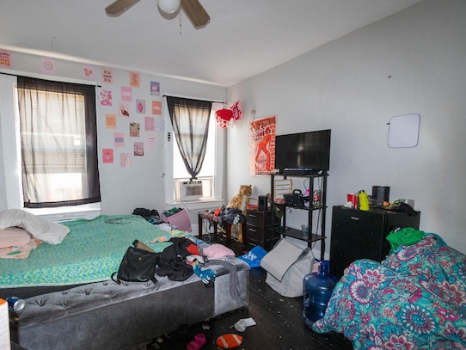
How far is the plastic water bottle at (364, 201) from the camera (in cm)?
239.3
